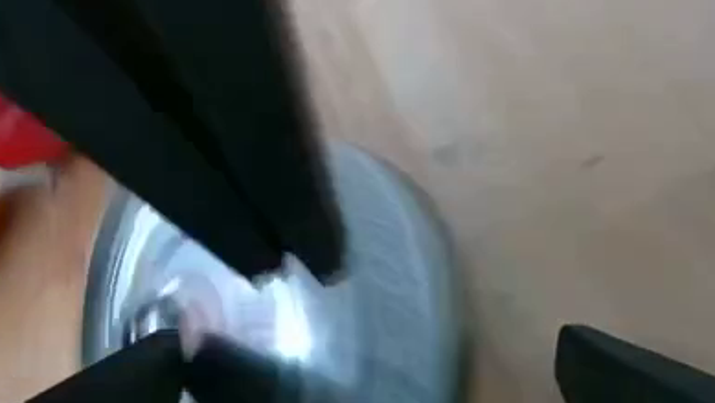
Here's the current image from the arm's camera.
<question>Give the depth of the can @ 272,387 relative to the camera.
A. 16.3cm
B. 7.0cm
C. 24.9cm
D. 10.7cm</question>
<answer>D</answer>
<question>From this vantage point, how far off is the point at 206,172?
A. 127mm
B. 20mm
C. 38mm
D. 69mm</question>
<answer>D</answer>
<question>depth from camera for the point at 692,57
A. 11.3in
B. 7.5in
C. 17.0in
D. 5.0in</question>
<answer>D</answer>
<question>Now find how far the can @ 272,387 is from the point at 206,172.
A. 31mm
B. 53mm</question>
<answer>B</answer>
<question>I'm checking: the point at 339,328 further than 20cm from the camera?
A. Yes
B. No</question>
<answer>B</answer>
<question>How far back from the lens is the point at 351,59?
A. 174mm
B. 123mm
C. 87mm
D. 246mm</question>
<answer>A</answer>
